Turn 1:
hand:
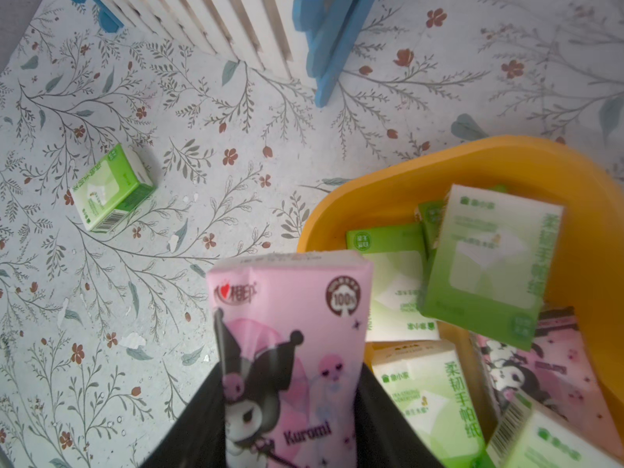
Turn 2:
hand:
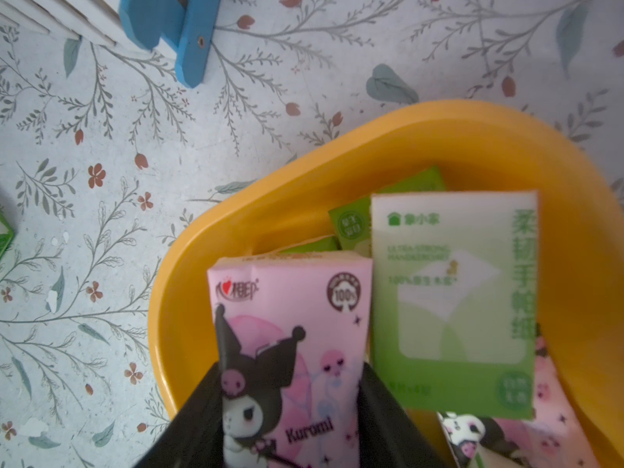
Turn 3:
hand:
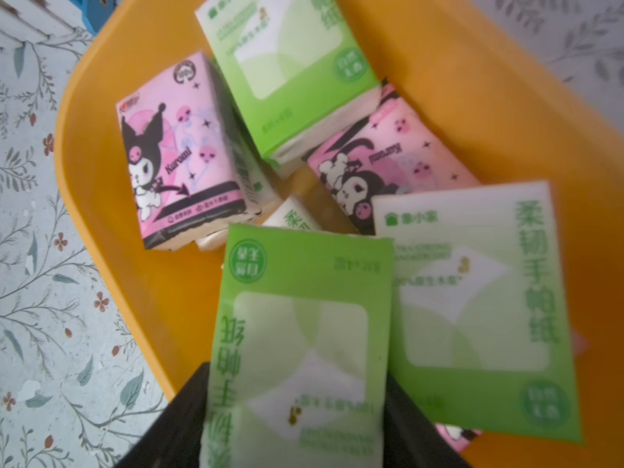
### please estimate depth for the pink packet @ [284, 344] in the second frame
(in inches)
about 3 inches

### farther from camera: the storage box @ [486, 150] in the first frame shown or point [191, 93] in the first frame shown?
point [191, 93] in the first frame shown

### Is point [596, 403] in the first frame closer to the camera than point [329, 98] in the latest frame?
no

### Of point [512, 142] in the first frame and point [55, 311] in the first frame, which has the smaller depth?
point [512, 142] in the first frame

